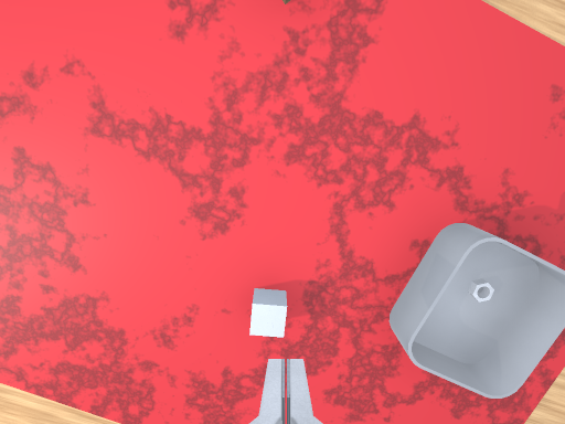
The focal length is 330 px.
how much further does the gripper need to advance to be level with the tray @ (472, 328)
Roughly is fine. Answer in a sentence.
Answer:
The remaining forward travel before the fingers are even with the tray is 8 cm.
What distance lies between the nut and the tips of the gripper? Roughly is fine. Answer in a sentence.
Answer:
The gap between the jaw tips and the nut is about 16 cm.
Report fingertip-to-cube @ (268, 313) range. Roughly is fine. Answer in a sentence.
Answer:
Right now, the cube @ (268, 313) is 6 cm from the gripper tips.
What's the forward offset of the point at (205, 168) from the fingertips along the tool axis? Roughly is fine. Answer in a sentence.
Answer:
The point at (205, 168) lies ahead of the gripper tips, along the gripper axis, by 8 cm.
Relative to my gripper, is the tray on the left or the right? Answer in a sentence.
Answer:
To reach the tray, the hand has to go right.
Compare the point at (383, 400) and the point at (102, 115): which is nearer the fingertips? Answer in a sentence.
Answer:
Checking the point at (383, 400) against the point at (102, 115), the one nearer my gripper is the point at (383, 400).
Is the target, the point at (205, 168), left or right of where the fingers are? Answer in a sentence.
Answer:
Horizontally, the point at (205, 168) is offset from the gripper to the left.
